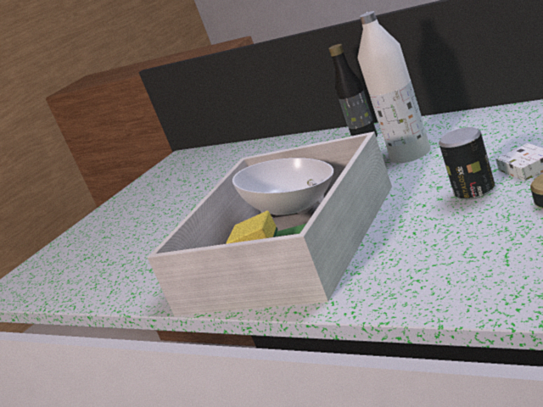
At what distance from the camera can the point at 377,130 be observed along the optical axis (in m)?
1.914

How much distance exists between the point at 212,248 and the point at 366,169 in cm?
35.0

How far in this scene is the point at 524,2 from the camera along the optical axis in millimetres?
1633

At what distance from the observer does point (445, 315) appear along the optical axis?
1.109 m

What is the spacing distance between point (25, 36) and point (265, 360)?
11.062 ft

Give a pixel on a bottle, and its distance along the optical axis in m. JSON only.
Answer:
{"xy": [351, 95], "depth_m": 1.818}

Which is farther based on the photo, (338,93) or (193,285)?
(338,93)

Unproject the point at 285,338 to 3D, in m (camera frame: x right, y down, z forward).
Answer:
(0.045, 0.431, 2.550)

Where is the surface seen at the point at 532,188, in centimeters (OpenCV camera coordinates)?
(41.9, -2.4, 128.6)

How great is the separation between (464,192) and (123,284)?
2.269ft

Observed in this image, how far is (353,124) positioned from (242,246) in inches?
26.58

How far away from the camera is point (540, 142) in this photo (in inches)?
59.85

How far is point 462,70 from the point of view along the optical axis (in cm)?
177.9

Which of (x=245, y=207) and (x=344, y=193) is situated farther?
(x=245, y=207)

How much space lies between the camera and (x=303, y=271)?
1.245 meters

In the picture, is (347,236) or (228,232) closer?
(347,236)

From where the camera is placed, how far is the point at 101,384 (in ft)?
3.876

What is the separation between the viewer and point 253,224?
4.480 ft

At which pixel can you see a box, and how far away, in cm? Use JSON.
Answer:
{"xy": [522, 162], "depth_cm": 140.6}
